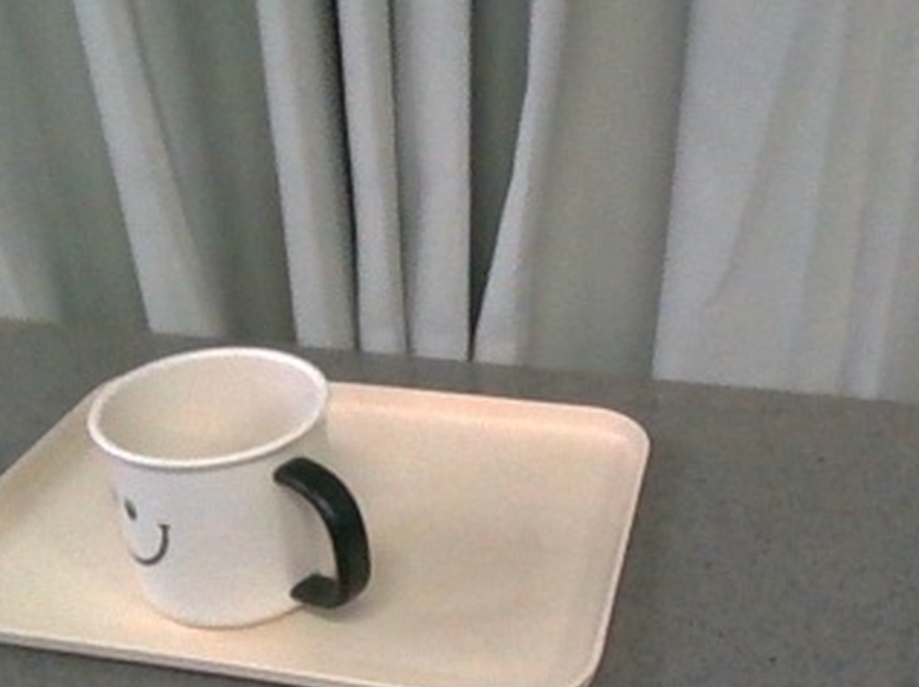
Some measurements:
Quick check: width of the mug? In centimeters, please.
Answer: 8.4 cm.
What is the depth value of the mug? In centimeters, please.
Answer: 43.8 cm.
